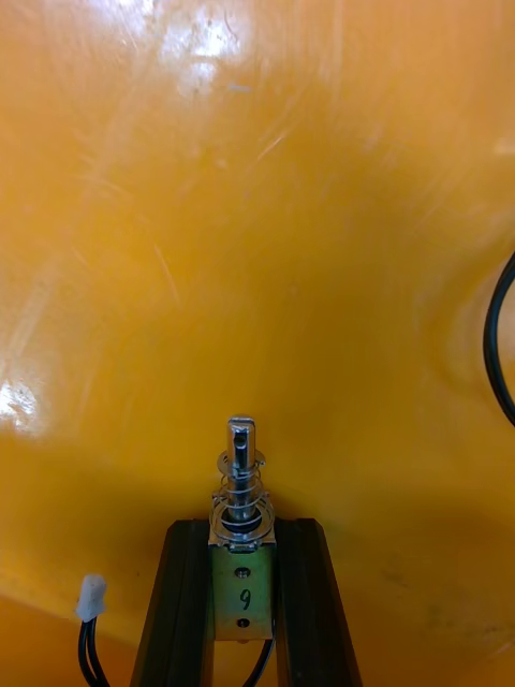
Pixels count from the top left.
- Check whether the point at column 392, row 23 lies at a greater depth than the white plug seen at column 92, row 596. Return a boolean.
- false
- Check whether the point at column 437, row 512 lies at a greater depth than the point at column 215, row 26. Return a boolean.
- true
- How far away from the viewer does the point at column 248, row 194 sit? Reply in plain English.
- About 2.9 inches.
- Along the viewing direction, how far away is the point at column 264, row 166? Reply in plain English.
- That's 2.8 inches.
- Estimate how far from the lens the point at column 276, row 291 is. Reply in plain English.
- I'd say 3.2 inches.
